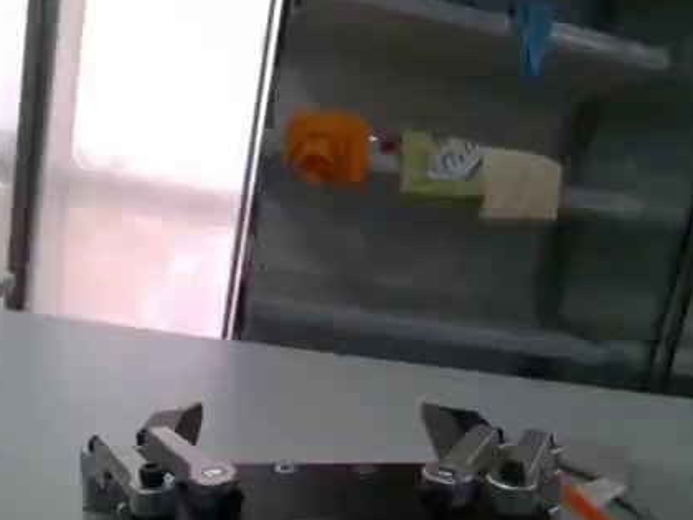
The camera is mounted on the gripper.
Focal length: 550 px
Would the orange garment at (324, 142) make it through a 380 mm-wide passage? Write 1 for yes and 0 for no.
1

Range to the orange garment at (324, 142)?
1140 mm

